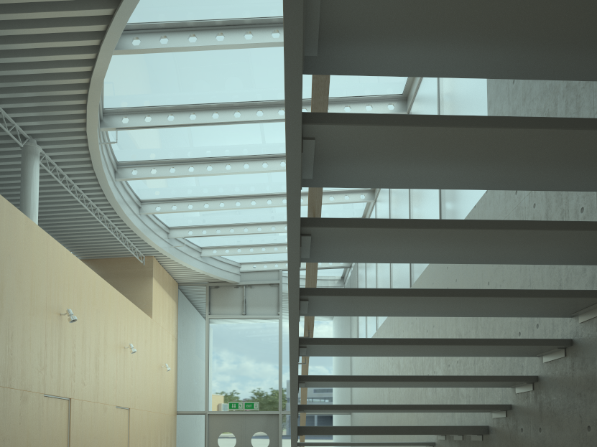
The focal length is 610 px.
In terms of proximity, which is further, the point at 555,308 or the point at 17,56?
the point at 17,56

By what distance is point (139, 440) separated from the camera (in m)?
11.9

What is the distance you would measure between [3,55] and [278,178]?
17.9ft

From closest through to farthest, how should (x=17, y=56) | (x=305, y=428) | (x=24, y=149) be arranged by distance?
(x=305, y=428) → (x=17, y=56) → (x=24, y=149)

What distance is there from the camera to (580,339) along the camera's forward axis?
126 inches

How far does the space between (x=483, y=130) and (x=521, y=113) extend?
260cm

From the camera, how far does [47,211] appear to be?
11027 millimetres

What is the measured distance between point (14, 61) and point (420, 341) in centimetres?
550

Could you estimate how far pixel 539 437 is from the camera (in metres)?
3.55

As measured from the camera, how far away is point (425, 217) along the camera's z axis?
7567mm

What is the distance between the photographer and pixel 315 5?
1.80 meters

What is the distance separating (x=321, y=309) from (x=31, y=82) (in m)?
5.42

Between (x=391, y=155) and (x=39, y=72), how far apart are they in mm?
5867

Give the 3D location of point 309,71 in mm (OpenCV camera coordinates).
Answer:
(38, -447, 2081)

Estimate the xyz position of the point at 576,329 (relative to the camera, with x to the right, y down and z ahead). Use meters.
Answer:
(1.51, 0.56, 3.24)

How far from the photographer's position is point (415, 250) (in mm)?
2712

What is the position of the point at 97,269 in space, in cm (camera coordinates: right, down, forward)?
(-449, 104, 1405)

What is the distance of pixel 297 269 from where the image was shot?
2581mm

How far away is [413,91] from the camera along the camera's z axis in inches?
342

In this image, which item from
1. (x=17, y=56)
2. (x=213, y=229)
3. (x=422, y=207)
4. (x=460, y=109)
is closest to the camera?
(x=460, y=109)

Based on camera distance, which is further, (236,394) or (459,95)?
(236,394)

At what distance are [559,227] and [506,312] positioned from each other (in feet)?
2.80

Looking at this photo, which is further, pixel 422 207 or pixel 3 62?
pixel 422 207
